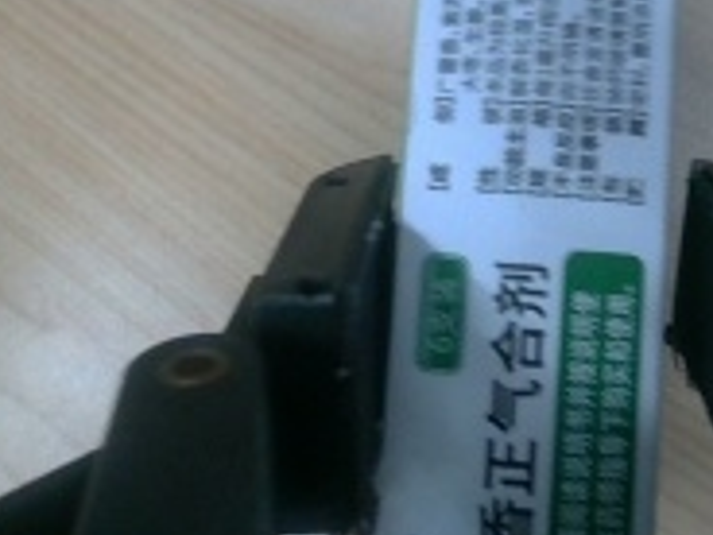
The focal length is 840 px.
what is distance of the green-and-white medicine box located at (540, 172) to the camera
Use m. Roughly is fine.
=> 0.08
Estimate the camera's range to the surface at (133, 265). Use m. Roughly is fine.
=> 0.18
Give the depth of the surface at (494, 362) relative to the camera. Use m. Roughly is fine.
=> 0.08
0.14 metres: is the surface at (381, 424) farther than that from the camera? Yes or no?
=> No
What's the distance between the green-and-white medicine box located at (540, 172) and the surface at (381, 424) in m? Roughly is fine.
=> 0.03
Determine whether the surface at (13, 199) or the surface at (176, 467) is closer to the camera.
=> surface at (176, 467)
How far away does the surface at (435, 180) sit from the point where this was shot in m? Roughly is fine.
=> 0.08
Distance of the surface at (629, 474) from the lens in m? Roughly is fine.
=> 0.08
